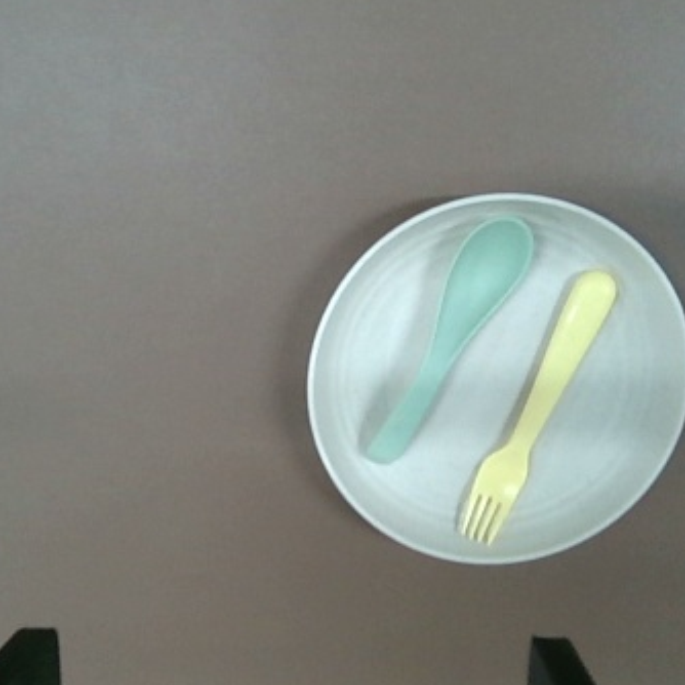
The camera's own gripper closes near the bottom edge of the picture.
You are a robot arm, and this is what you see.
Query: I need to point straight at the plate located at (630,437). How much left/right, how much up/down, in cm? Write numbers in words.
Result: Seventeen centimetres right; one centimetre up
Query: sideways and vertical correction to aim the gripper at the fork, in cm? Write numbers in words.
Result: Eleven centimetres right; two centimetres up
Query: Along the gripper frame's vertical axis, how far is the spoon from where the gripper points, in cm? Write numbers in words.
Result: Six centimetres up
